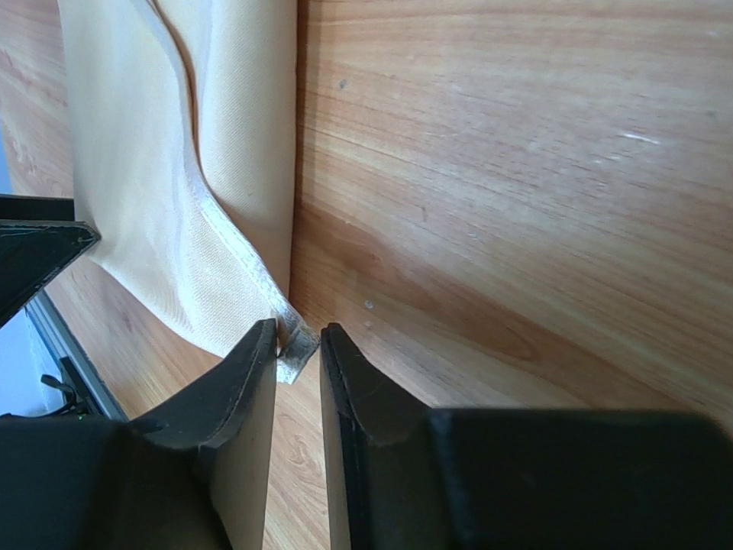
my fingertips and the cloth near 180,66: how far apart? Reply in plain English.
The distance separating the cloth near 180,66 from the fingertips is 11.6 centimeters.
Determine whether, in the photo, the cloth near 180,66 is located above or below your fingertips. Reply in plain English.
In the photo, the cloth near 180,66 is above the fingertips.
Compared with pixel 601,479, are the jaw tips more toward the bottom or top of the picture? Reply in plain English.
The jaw tips are nearer the top of the picture than pixel 601,479.
